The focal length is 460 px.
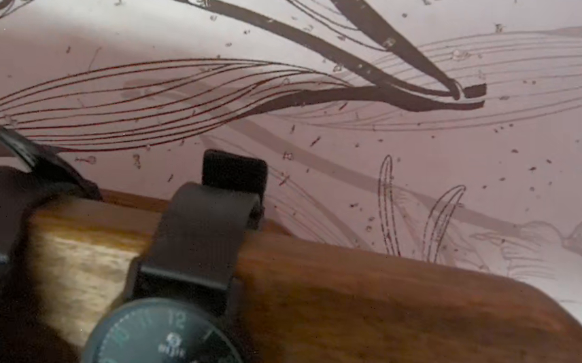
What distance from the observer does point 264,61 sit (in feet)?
0.642

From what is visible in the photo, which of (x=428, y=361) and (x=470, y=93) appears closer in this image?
(x=428, y=361)

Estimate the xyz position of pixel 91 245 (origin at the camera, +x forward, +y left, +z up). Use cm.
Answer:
(10.4, 4.7, -1.4)

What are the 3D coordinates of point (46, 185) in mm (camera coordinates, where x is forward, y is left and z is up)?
(115, 65, -1)

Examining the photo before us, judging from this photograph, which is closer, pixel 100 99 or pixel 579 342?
pixel 579 342

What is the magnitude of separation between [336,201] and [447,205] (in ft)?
0.145

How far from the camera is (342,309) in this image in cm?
10.5

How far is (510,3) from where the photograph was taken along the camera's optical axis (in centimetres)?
19.8

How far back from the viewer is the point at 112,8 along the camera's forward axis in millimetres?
196

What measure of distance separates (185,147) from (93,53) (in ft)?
0.192

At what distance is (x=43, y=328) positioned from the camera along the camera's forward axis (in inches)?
4.17

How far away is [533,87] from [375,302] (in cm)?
13.5

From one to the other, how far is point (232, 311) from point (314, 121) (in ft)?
0.363

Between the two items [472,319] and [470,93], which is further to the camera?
[470,93]

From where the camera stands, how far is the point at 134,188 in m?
0.193

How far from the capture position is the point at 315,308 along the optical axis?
0.105m

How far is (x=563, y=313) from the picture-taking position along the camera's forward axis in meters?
0.109

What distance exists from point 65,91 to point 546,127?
203mm

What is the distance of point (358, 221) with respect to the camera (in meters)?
0.193

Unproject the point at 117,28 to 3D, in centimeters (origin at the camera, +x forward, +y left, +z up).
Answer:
(19.6, 7.8, 6.4)

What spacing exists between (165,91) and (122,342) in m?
0.123
